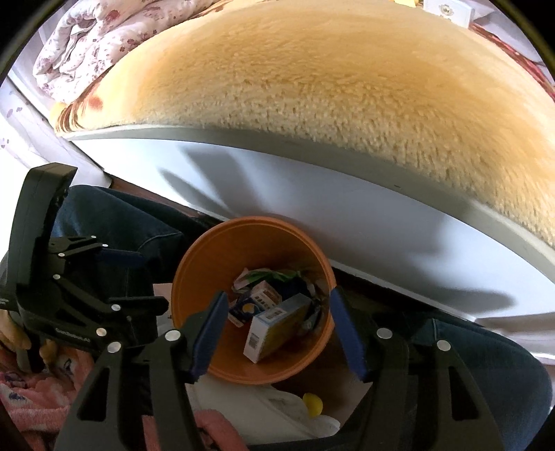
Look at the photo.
Pixel (323,364) is how far from the camera, in inches?
17.2 inches
Find the depth of pixel (313,236). (Unit: inches)
13.1 inches
How far away from the viewer does pixel (185,112) sit, in inches?
4.2 inches
